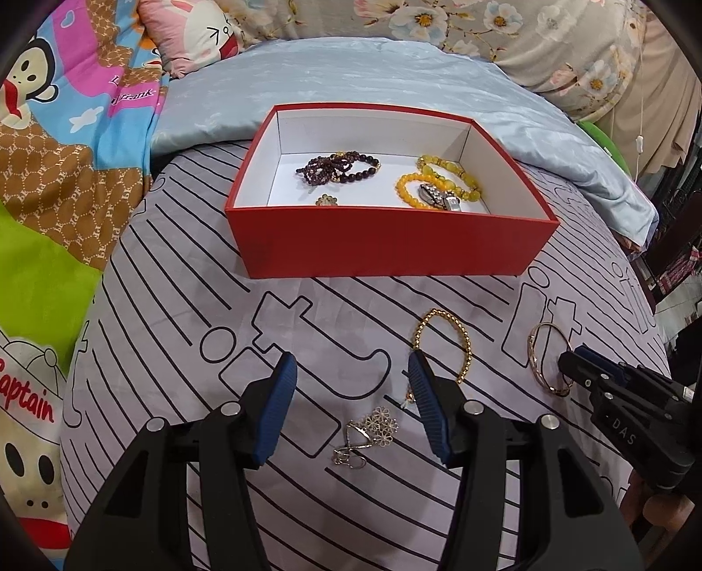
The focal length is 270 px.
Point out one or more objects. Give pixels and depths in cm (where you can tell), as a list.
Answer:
- light blue quilt (351, 88): 34.8 cm
- dark bead bracelet (337, 166)
- red box (394, 245): 16.5 cm
- cartoon blanket (65, 153)
- pink pillow (197, 34)
- gold bangle (548, 356)

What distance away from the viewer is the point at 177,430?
6.7 cm

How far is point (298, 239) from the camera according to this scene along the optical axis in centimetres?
15.5

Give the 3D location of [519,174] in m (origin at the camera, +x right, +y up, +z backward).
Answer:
(0.150, 0.098, -0.192)

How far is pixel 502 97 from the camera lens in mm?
490

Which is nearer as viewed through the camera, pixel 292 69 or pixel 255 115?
pixel 255 115

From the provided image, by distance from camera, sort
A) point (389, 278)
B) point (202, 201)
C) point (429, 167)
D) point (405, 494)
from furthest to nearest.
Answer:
point (429, 167), point (202, 201), point (389, 278), point (405, 494)

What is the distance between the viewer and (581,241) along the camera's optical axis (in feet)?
0.791

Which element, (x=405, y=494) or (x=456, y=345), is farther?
(x=456, y=345)

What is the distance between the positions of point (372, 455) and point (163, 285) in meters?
0.191

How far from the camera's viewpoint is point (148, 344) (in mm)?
148

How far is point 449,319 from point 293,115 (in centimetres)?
25.1

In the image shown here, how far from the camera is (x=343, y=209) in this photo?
13.7 cm

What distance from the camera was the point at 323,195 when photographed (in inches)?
8.85

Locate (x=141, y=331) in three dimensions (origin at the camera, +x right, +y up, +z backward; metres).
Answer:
(-0.153, -0.034, -0.152)

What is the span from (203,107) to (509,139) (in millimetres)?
462

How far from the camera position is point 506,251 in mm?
174

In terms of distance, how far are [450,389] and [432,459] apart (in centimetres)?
7.6
